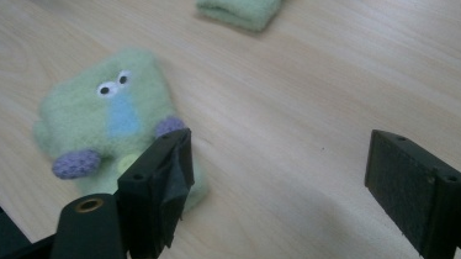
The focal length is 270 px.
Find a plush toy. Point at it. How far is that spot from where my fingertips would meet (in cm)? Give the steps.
Where the fingertips would meet: at (275, 142), depth ~ 11.2 cm
Plush toy: at (107, 111), depth ~ 15.2 cm
Ahead = object depth - fingertip depth = 15.2 - 11.2 = 4.0 cm
Right of the fingertips ~ -9.3 cm
Down from the fingertips ~ -1.5 cm
Straight-line distance = sqrt(ahead**2 + right**2 + down**2) = sqrt(4.0**2 + (-9.3)**2 + (-1.5)**2) = 10.2 cm
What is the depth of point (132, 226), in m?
0.067
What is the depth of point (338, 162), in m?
0.145
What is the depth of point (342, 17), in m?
0.196
